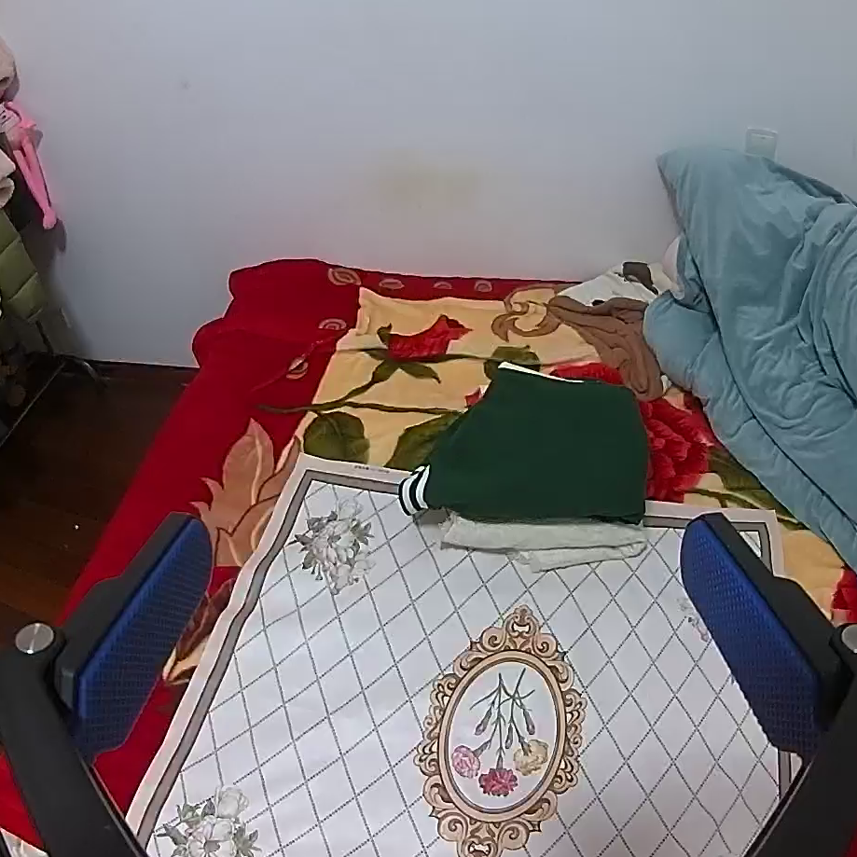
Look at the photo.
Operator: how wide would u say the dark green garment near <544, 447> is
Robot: 293 millimetres
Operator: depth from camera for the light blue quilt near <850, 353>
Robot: 723 millimetres
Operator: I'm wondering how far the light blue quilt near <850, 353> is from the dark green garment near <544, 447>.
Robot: 509 millimetres
